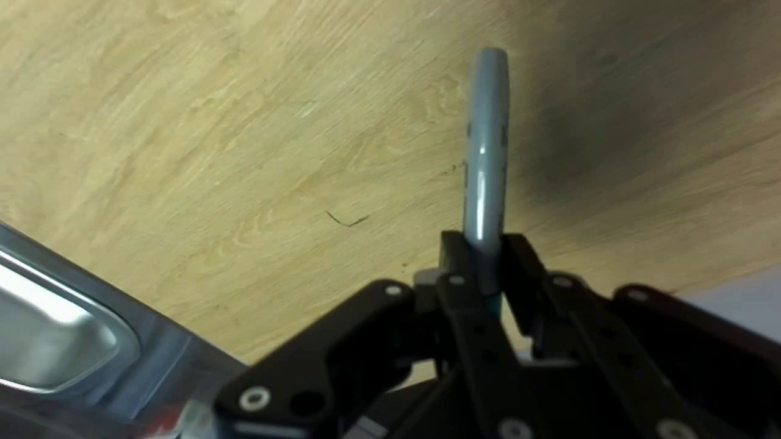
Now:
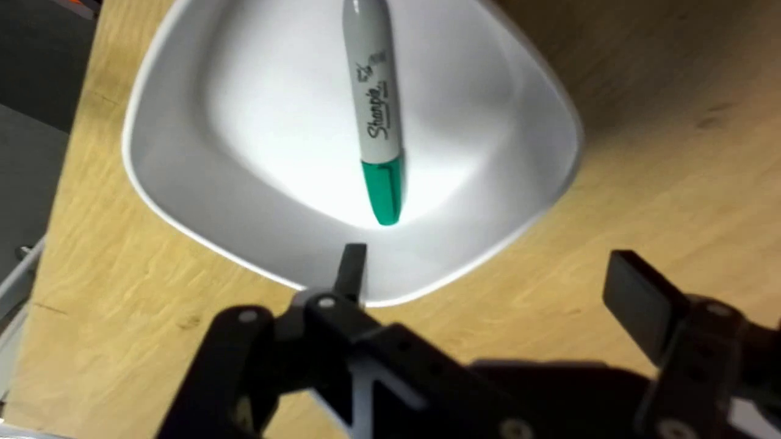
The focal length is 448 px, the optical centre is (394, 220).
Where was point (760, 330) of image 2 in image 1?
on the gripper
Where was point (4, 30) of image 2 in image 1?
out of view
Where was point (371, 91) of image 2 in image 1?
out of view
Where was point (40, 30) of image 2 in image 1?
out of view
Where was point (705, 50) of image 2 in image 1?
out of view
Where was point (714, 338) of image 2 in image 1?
on the gripper
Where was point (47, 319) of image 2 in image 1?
out of view
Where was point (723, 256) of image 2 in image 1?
out of view
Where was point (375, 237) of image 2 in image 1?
out of view
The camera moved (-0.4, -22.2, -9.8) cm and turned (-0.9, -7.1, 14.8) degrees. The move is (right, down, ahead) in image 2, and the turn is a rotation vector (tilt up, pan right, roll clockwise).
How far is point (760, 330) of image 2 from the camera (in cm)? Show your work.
Same point in image 1: it moves with the camera, so can't triangulate
Depth ≈ 11.6 cm
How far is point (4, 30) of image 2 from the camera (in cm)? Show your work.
Same point in image 1: out of view, so can't triangulate
Depth ≈ 37.5 cm
